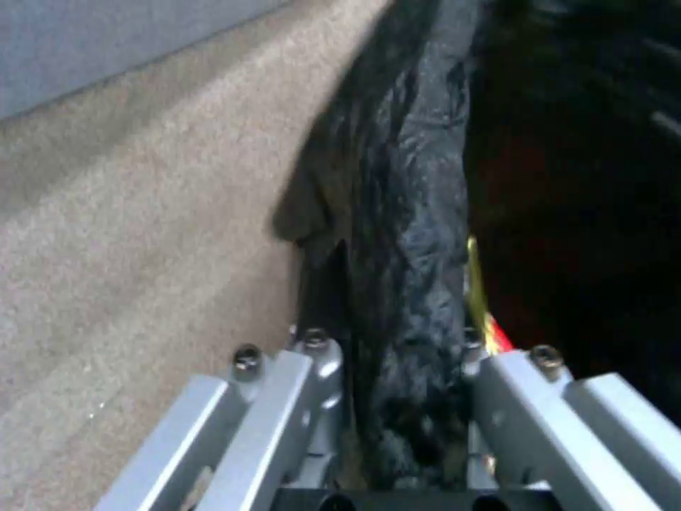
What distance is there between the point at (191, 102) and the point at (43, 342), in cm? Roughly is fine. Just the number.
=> 21
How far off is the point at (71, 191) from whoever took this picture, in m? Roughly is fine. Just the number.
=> 0.31
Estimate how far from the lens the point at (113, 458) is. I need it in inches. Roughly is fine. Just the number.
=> 11
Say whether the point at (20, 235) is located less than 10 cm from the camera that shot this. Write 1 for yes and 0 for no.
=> 0
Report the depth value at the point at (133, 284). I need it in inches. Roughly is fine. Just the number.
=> 12
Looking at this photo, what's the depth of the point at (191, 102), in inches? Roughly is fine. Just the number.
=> 14
